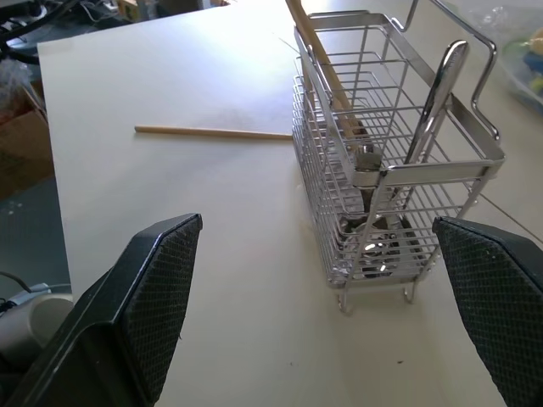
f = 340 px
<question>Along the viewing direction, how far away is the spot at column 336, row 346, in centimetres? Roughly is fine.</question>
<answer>24</answer>
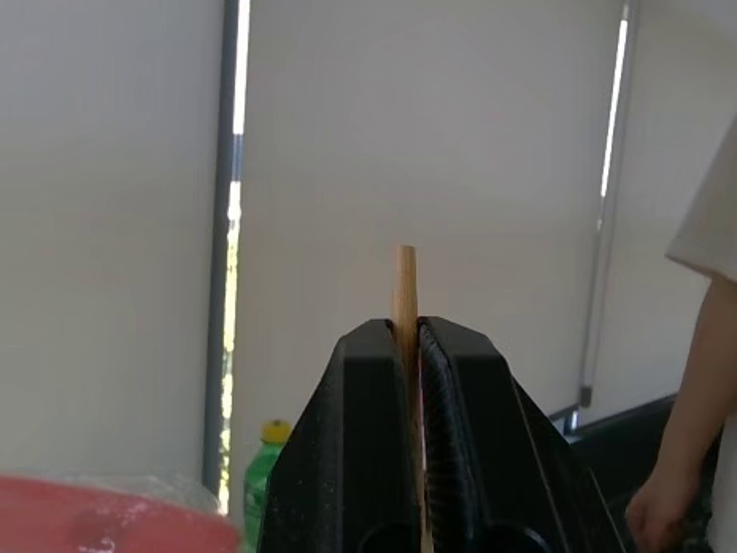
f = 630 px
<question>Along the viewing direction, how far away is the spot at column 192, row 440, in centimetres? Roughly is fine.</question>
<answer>83</answer>
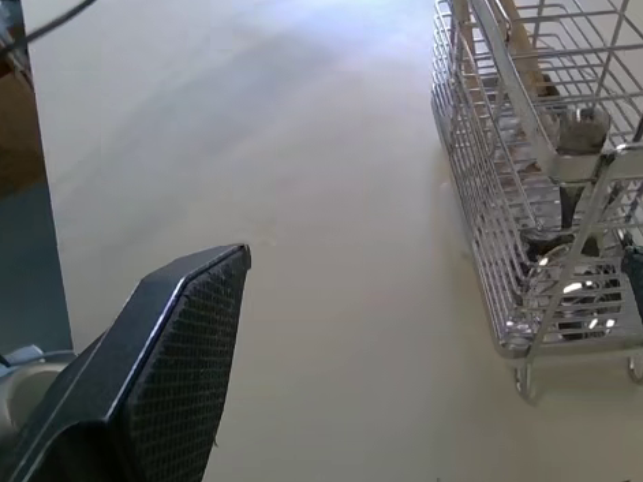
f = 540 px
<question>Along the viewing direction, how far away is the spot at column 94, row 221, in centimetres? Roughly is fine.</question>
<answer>36</answer>
